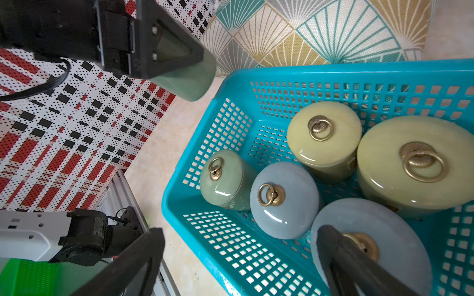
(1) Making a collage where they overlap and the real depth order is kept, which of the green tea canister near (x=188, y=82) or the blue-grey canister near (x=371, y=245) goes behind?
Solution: The green tea canister.
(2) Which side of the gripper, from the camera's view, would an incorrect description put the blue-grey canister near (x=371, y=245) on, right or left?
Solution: Left.
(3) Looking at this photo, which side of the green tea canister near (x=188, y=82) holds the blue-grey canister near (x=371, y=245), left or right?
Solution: Right.
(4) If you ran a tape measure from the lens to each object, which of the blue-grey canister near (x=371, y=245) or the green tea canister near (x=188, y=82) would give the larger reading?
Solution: The green tea canister.
